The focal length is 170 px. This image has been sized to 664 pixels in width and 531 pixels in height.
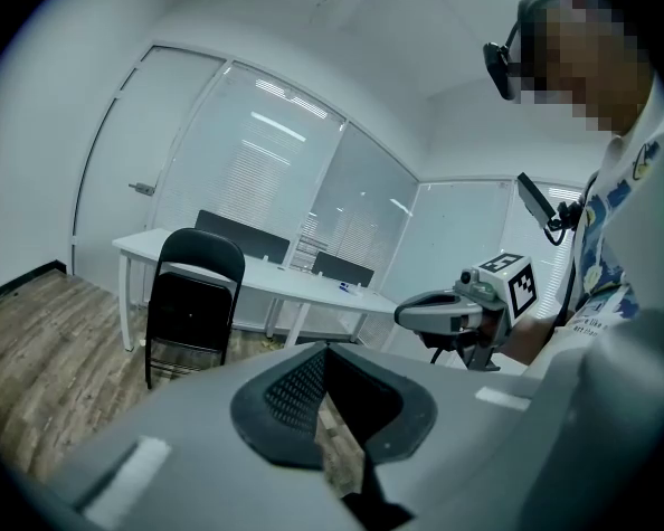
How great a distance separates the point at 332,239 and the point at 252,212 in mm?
807

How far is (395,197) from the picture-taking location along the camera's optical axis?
6.388 feet

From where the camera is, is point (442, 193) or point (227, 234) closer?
point (227, 234)

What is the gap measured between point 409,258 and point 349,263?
767 mm

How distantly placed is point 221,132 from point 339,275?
1743mm

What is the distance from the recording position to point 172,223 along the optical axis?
1003 millimetres

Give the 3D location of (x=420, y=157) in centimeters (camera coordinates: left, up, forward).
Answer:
(-126.6, 151.4, 198.7)

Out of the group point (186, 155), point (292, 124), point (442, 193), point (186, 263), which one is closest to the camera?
point (186, 263)

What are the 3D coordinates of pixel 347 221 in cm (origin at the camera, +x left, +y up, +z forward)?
(-15.9, 45.5, 172.6)

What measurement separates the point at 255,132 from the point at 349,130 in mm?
941

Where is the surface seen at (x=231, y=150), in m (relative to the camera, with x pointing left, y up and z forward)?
(0.798, 0.930, 1.068)

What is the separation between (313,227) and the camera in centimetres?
157.2

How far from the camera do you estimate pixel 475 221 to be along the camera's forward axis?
1.40 metres

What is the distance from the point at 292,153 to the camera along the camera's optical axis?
1.29 metres

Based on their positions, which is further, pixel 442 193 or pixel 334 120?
pixel 442 193

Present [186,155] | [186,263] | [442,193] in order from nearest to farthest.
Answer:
[186,263]
[186,155]
[442,193]

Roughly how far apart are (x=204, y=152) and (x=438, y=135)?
2959mm

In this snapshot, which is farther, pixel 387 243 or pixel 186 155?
pixel 387 243

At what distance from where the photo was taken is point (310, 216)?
1528 mm

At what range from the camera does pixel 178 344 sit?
66.8cm

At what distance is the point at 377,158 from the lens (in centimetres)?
169.3

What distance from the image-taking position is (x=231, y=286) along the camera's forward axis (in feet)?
2.68

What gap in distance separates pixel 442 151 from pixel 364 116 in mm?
1208
